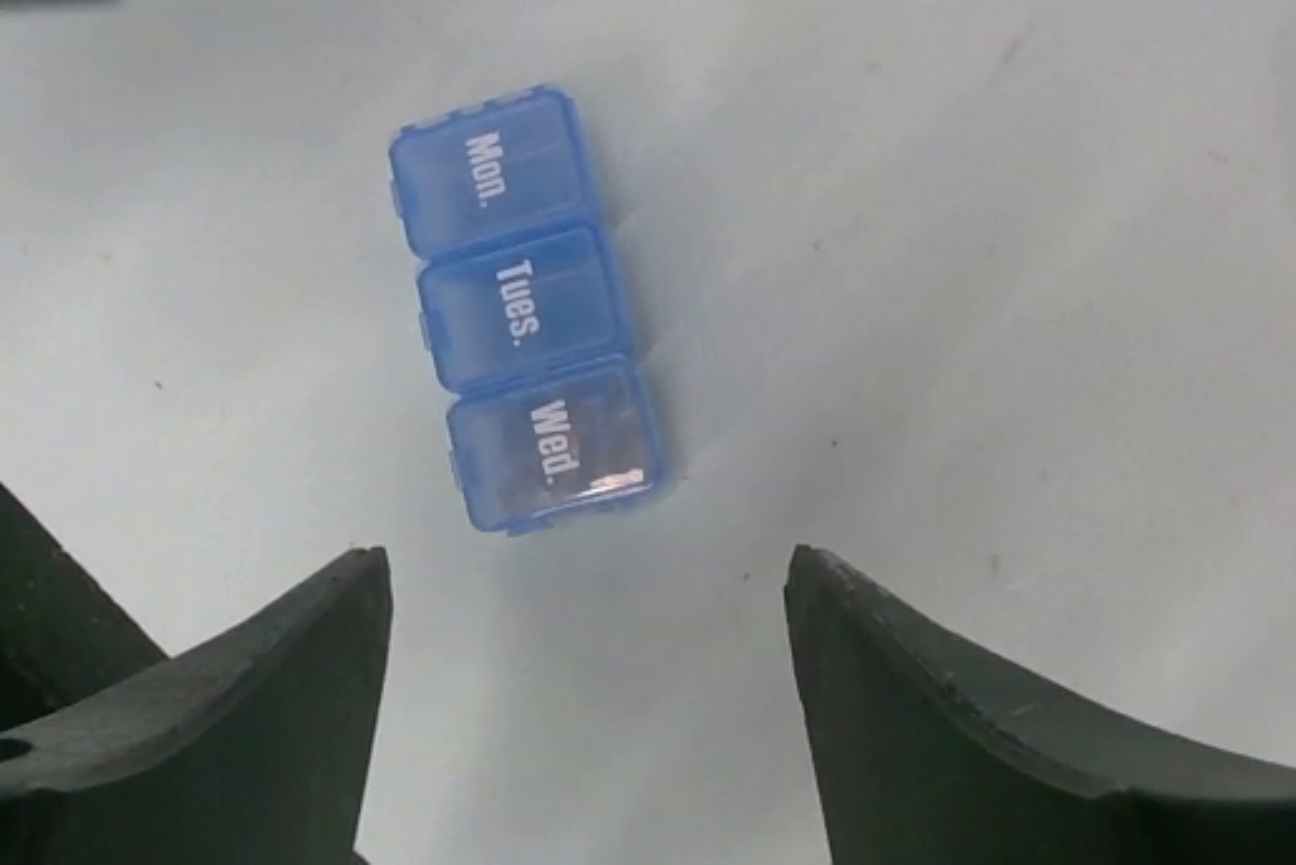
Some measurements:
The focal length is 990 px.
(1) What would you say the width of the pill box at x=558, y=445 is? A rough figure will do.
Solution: I'd put it at 3 cm.
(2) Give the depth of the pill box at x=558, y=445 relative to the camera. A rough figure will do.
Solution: The pill box at x=558, y=445 sits about 19 cm away.
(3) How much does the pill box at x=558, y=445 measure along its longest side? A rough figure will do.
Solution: Probably 4 cm.
